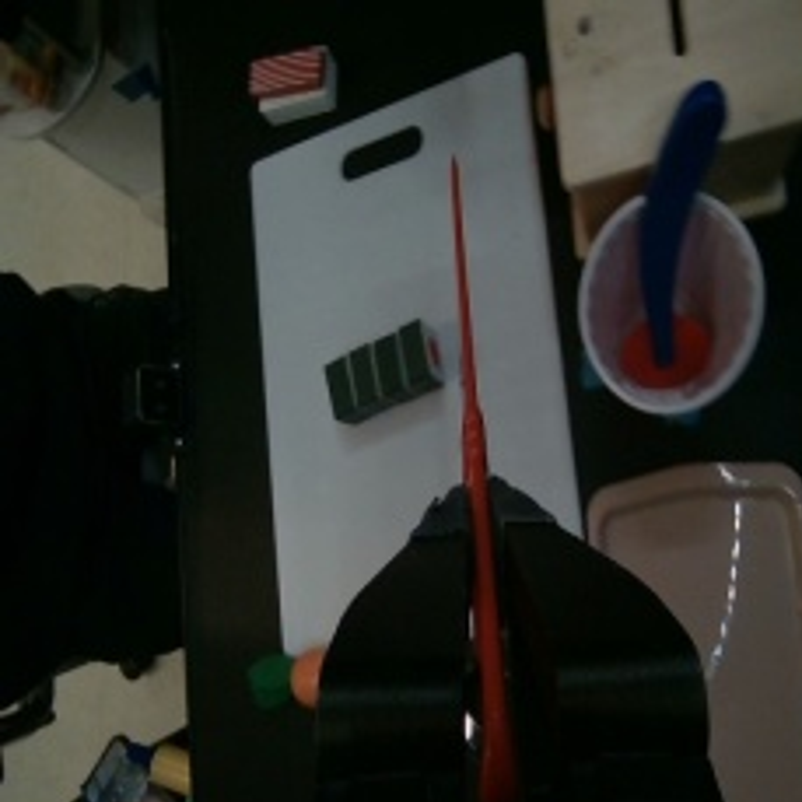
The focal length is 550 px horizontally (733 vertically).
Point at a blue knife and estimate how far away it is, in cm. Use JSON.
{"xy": [688, 169], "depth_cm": 29.6}
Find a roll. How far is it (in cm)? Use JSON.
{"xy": [383, 372], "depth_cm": 44.5}
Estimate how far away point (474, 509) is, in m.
0.121
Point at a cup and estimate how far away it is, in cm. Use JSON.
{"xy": [712, 288], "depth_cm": 35.4}
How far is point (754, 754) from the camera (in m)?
0.380
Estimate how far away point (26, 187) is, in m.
1.554
